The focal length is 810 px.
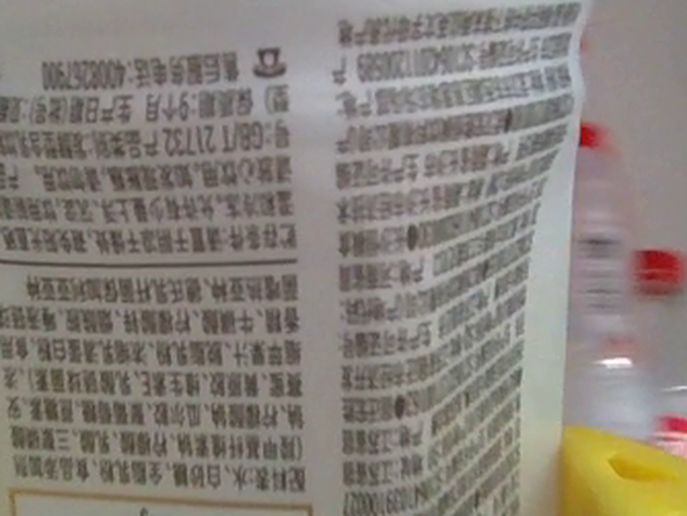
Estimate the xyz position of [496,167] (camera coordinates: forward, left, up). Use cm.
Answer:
(6.8, -1.3, 0.8)

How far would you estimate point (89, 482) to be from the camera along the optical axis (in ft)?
0.216

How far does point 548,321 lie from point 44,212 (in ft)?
0.160

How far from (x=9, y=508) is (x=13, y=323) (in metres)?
0.016

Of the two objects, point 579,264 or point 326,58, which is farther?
point 579,264

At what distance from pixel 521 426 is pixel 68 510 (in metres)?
0.041

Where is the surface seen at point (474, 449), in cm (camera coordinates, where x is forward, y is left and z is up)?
(7.3, -1.1, -1.6)

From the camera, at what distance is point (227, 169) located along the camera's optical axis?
2.33 inches

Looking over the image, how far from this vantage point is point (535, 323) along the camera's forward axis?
0.260 ft

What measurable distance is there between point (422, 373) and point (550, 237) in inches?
0.84

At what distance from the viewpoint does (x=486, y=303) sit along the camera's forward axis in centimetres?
7.1

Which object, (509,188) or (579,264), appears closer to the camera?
(509,188)

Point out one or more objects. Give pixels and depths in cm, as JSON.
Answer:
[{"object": "white-labelled bottle", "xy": [270, 216], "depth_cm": 6.0}]

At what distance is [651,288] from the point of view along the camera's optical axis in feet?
1.377

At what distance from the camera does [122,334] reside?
0.063m

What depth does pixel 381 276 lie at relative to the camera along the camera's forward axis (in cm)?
6.3

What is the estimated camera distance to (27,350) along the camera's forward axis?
0.064 meters

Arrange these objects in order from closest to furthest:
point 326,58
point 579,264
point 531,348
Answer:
point 326,58
point 531,348
point 579,264
